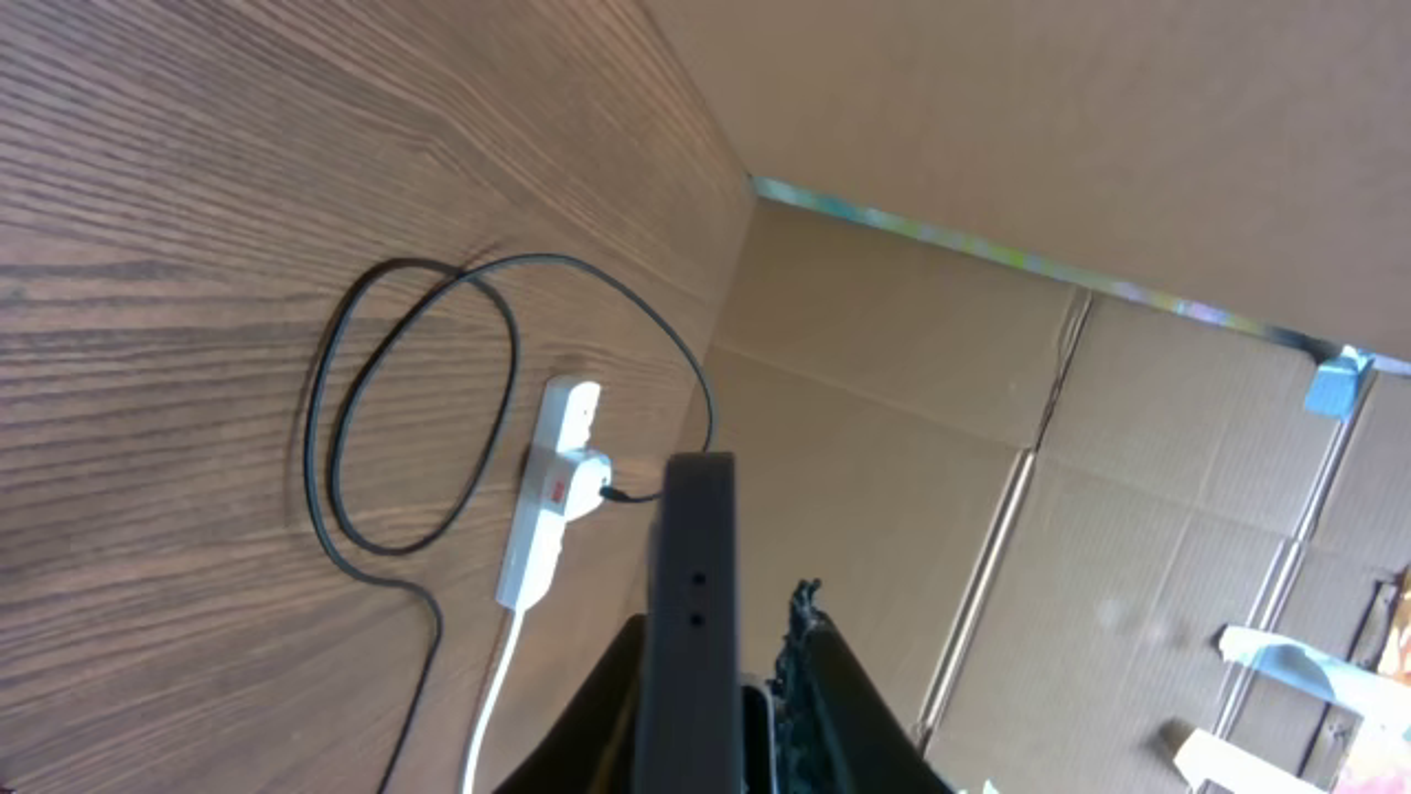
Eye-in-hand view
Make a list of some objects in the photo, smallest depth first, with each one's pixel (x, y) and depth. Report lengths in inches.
cardboard box: [1246, 157]; 18.2 in
white plug: [563, 477]; 22.3 in
cardboard box: [1178, 457]; 33.1 in
cardboard box: [880, 393]; 36.5 in

